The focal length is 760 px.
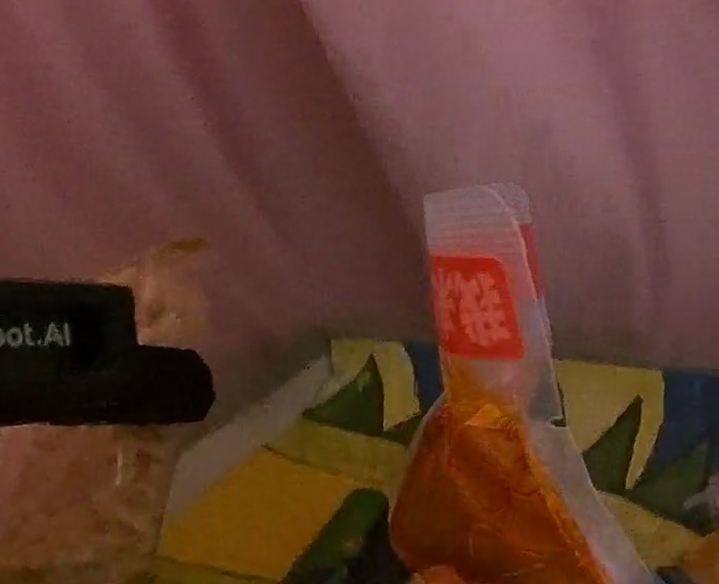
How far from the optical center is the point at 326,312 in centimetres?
41.1

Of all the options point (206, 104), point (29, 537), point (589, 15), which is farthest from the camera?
point (206, 104)

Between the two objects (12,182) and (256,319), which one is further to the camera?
(256,319)

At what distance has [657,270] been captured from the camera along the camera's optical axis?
35.2cm

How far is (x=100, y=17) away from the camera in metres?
0.36

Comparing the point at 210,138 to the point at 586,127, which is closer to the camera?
the point at 586,127

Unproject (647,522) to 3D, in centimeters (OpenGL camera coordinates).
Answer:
(10.8, -8.6, -26.4)

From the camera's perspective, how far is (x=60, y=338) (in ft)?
0.40

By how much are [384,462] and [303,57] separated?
0.20 metres

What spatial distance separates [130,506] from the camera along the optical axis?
17.9cm

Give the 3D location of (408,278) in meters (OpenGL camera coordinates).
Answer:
(0.025, 0.007, -0.391)

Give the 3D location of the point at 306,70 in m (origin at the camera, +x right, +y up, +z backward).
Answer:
(-0.029, 0.111, -0.371)

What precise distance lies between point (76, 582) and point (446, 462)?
4.41 inches

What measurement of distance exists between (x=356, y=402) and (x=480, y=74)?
171 mm

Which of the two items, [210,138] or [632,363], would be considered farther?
[210,138]

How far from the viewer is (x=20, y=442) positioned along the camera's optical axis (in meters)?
0.18

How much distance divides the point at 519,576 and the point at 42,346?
8.7 centimetres

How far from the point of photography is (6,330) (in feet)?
0.37

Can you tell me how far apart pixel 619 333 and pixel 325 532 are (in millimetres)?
182

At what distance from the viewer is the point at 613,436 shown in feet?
1.04

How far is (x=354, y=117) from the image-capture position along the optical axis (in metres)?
0.37

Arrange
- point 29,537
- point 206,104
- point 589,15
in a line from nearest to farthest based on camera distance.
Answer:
point 29,537, point 589,15, point 206,104

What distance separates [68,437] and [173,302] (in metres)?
0.05
